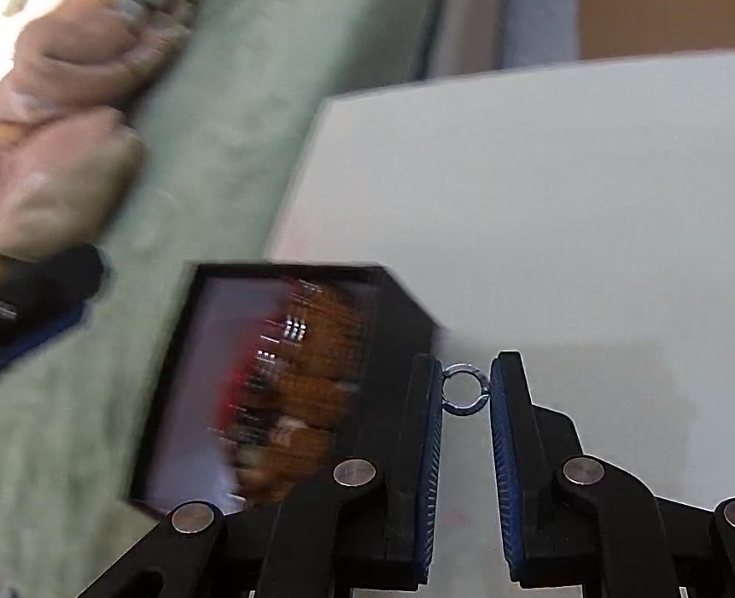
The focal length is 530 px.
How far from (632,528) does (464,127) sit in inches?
9.97

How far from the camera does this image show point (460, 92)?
29.2 centimetres

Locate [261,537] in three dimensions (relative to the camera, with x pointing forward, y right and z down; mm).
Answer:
(71, -17, 35)

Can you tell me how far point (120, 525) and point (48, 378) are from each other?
0.550 feet

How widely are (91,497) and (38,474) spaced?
0.089 m

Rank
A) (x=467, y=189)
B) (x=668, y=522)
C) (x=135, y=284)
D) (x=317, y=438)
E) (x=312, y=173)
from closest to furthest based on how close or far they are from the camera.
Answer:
(x=668, y=522) < (x=317, y=438) < (x=467, y=189) < (x=312, y=173) < (x=135, y=284)

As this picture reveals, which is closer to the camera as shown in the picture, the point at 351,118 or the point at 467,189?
the point at 467,189

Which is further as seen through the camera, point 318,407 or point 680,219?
point 680,219

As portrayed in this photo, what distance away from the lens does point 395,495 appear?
0.077m

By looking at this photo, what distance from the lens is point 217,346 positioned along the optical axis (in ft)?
0.815

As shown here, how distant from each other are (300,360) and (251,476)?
0.189ft

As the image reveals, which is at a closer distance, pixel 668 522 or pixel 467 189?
pixel 668 522

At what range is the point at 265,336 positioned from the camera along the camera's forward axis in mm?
235

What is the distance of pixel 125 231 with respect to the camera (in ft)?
1.338

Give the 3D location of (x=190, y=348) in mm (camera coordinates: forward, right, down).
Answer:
(238, -84, 25)

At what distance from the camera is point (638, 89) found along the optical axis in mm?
232

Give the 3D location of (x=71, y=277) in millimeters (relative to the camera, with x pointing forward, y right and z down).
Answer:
(146, -93, -4)

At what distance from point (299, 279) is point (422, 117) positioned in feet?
0.461

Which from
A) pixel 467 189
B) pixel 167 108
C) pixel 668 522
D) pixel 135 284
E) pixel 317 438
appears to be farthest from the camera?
pixel 167 108

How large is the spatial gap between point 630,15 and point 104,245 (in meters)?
0.967

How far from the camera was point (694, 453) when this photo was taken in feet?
0.525

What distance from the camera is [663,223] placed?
20.0cm

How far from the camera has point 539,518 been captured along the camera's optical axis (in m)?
0.069
